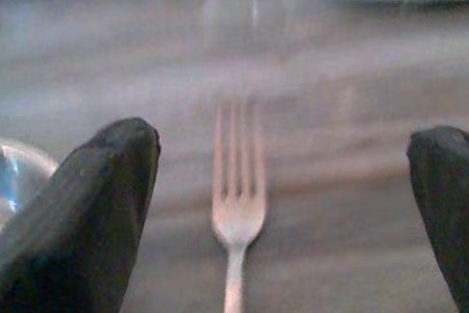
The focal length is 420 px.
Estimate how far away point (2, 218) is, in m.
0.17
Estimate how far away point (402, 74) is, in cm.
27.1
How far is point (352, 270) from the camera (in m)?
0.16
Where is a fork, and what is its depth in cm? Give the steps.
Pixel: (240, 196)
Endpoints: (216, 234), (258, 234)
Apparent size = 258 - 216 = 42 px
True size ~ 1.7 cm
Distance = focal length * true size / apparent size = 420 * 1.7 / 42 = 17.0 cm
